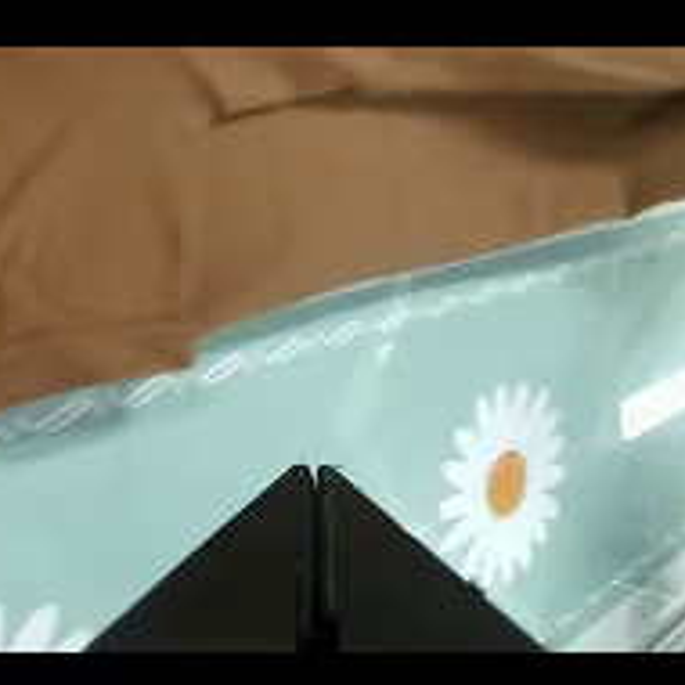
<question>How far is the surface at (665, 290) from where the picture was taken, in centimeters? Roughly is fine. Number only.</question>
<answer>61</answer>
<question>What's the depth of the surface at (37, 347) in this frame, in centimeters? Roughly is fine. Number only.</question>
<answer>30</answer>
<question>Which sits further from the lens, the surface at (16, 135) or the surface at (499, 448)?</question>
<answer>surface at (499, 448)</answer>
<question>What's the camera's distance to the surface at (200, 124), in centimeters? Roughly is fine. Number only.</question>
<answer>34</answer>
<question>Can you tell how far the surface at (636, 420) is from the camera, in centimeters? Roughly is fine. Number only.</question>
<answer>60</answer>
<question>Give me the direct distance from the surface at (567, 611) to the surface at (636, 420). In centimeters, please. Roughly is fine. Number only.</question>
<answer>14</answer>
